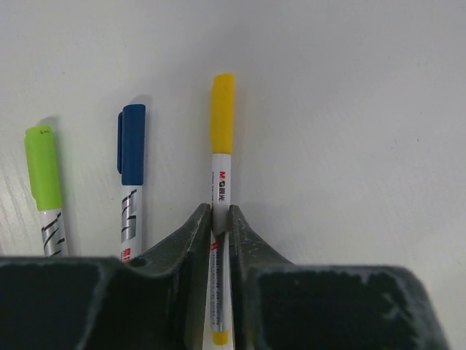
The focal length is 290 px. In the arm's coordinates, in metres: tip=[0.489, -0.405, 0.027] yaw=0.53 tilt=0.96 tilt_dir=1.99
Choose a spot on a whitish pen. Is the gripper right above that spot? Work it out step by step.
Whitish pen: pixel (220, 183)
Spot straight below the gripper: (232, 212)
Error right in the image ≈ -0.008 m
Error up in the image ≈ 0.015 m
Image right, in the arm's axes = (cos(yaw), sin(yaw)) = (cos(0.53), sin(0.53)) = (0.863, 0.506)
Image up, in the arm's axes = (-sin(yaw), cos(yaw)) = (-0.506, 0.863)
Move = error right × image right + error up × image up = -0.008 × (0.863, 0.506) + 0.015 × (-0.506, 0.863) = (-0.014, 0.009) m
Goal = tip + move = (0.489, -0.405) + (-0.014, 0.009) = (0.475, -0.396) m
Length of the move = √((-0.014)² + 0.009²) = 0.017 m
Lined up (within 0.02 m)? 0.017 < 0.02, so yes
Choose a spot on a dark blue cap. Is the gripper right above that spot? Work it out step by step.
Dark blue cap: pixel (132, 142)
Spot straight below the gripper: (232, 212)
Error right in the image ≈ -0.053 m
Error up in the image ≈ 0.036 m
Image right, in the arm's axes = (cos(yaw), sin(yaw)) = (cos(0.53), sin(0.53)) = (0.863, 0.506)
Image up, in the arm's axes = (-sin(yaw), cos(yaw)) = (-0.506, 0.863)
Move = error right × image right + error up × image up = -0.053 × (0.863, 0.506) + 0.036 × (-0.506, 0.863) = (-0.064, 0.004) m
Goal = tip + move = (0.489, -0.405) + (-0.064, 0.004) = (0.425, -0.401) m
Length of the move = √((-0.064)² + 0.004²) = 0.064 m
Lined up (within 0.02 m)? 0.064 ≥ 0.02, so no
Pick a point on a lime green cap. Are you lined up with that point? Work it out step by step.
Lime green cap: pixel (44, 168)
Spot straight below the gripper: (232, 212)
Error right in the image ≈ -0.096 m
Error up in the image ≈ 0.022 m
Image right, in the arm's axes = (cos(yaw), sin(yaw)) = (cos(0.53), sin(0.53)) = (0.863, 0.506)
Image up, in the arm's axes = (-sin(yaw), cos(yaw)) = (-0.506, 0.863)
Move = error right × image right + error up × image up = -0.096 × (0.863, 0.506) + 0.022 × (-0.506, 0.863) = (-0.094, -0.030) m
Goal = tip + move = (0.489, -0.405) + (-0.094, -0.030) = (0.395, -0.435) m
Length of the move = √((-0.094)² + (-0.030)²) = 0.099 m
Lined up (within 0.02 m)? 0.099 ≥ 0.02, so no
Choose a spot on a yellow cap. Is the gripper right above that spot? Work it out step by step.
Yellow cap: pixel (222, 112)
Spot straight below the gripper: (232, 212)
Error right in the image ≈ -0.007 m
Error up in the image ≈ 0.053 m
Image right, in the arm's axes = (cos(yaw), sin(yaw)) = (cos(0.53), sin(0.53)) = (0.863, 0.506)
Image up, in the arm's axes = (-sin(yaw), cos(yaw)) = (-0.506, 0.863)
Move = error right × image right + error up × image up = -0.007 × (0.863, 0.506) + 0.053 × (-0.506, 0.863) = (-0.033, 0.042) m
Goal = tip + move = (0.489, -0.405) + (-0.033, 0.042) = (0.456, -0.363) m
Length of the move = √((-0.033)² + 0.042²) = 0.053 m
Lined up (within 0.02 m)? 0.053 ≥ 0.02, so no
